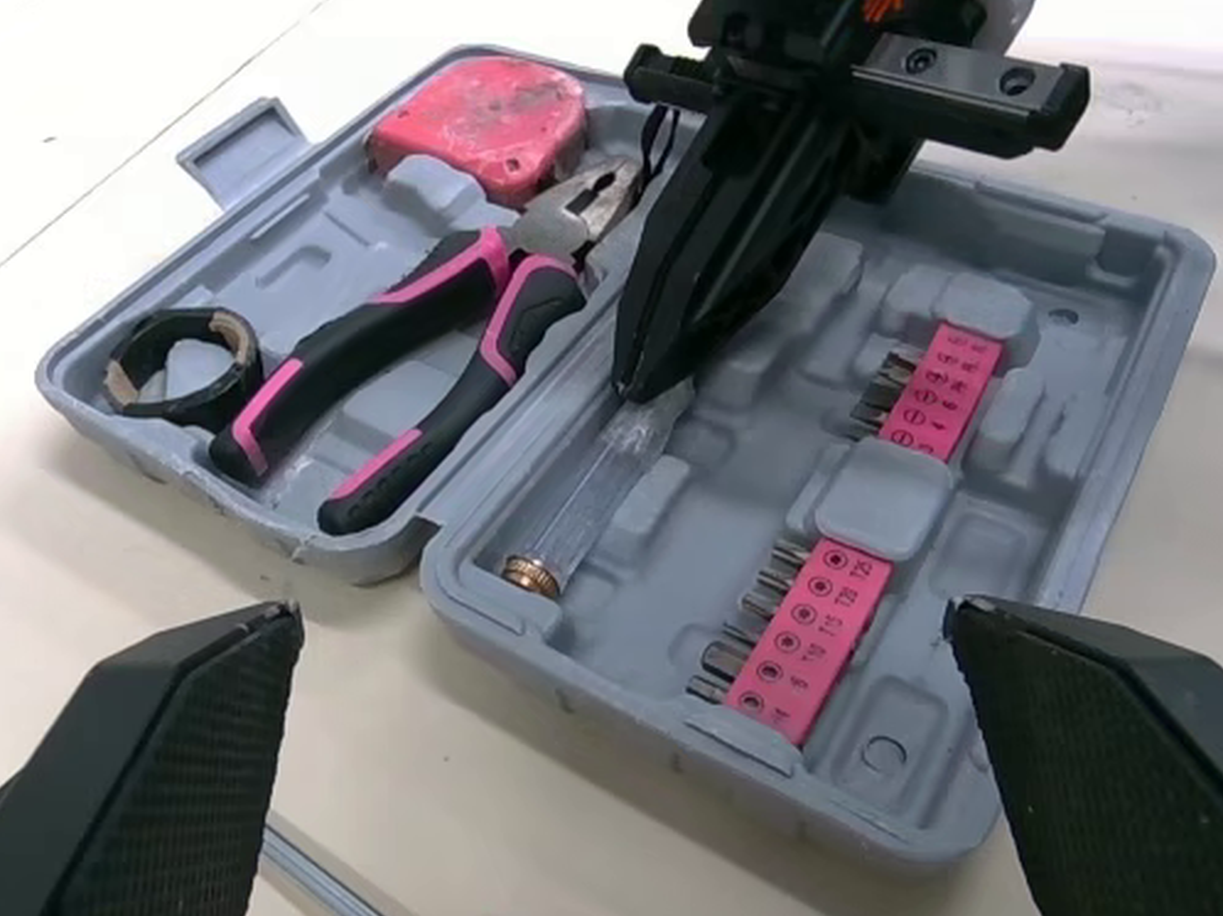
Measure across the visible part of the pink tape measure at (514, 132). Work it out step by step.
Real span ≈ 6.3 cm
Endpoints: (403, 103), (579, 149)
Span in the image = √((579 − 403)² + (149 − 103)²) = 182 px
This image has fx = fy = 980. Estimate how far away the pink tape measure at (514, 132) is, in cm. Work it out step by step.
Distance = focal length × real span ÷ span in the image = 980 × 6.3 ÷ 182 = 33.9 cm
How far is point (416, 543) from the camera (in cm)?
22.3
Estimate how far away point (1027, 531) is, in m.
0.205
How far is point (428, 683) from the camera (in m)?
0.210
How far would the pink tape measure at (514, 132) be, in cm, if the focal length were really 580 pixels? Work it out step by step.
Distance = focal length × real span ÷ span in the image = 580 × 6.3 ÷ 182 = 20.1 cm
